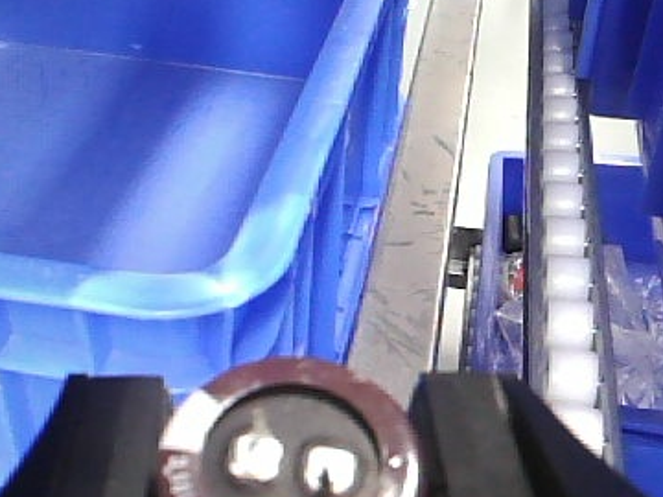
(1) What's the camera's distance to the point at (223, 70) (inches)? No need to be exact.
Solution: 25 in, roughly.
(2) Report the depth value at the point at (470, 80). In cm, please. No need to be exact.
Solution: Depth: 63 cm.
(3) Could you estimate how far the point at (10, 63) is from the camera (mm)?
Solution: Maybe 628 mm.
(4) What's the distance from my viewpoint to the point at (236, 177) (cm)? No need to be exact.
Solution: It's roughly 54 cm from the lens.
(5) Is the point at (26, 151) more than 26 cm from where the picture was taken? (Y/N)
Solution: Y
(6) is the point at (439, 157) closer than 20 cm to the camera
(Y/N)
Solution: N
